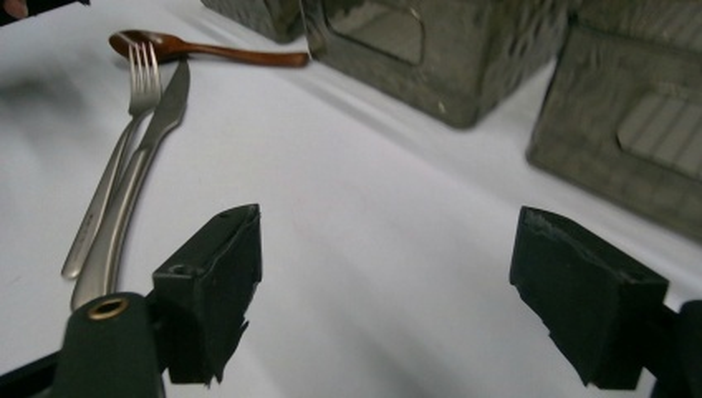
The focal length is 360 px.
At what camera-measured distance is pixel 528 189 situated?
0.583 ft

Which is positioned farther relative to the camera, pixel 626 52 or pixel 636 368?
pixel 626 52

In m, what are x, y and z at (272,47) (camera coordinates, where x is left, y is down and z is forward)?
(0.067, -0.130, 0.307)

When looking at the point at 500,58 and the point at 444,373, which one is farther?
the point at 500,58

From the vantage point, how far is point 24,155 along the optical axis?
0.250 m

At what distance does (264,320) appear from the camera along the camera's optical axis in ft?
0.502

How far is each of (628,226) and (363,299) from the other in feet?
0.400

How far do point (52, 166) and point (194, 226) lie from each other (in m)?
0.130

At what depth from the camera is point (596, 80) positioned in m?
0.145

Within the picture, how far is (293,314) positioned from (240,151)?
11.6cm

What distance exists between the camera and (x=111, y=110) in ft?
0.896

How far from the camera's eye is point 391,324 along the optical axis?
0.475 ft

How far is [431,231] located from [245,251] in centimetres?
10.8

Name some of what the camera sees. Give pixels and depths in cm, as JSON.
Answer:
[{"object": "fork", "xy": [141, 100], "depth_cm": 27.2}]

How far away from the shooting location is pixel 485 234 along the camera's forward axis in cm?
16.5

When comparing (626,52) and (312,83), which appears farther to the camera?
(312,83)

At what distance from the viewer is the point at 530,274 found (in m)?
0.092

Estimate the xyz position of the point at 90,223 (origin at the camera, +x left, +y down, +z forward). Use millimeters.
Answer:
(144, 13, 197)
